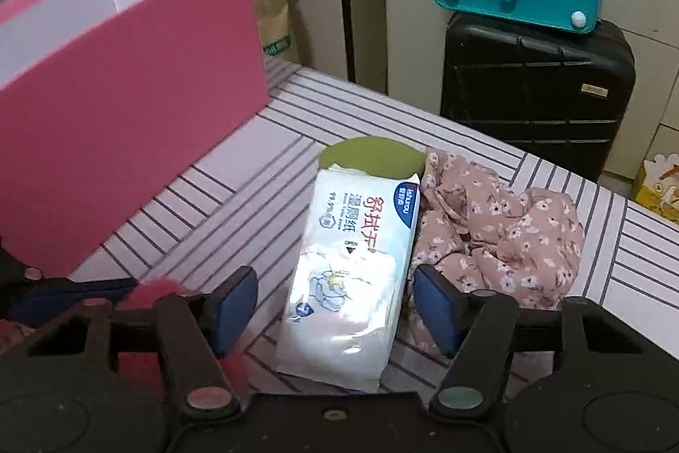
Input: If the robot shifts sideways to the camera's left, does it go away from or toward the floral pink cloth at (484, 236)?
Output: away from
Input: To get the black suitcase at (551, 93) out of the picture by the shortest sideways route, do I slide it right or left?
Output: right
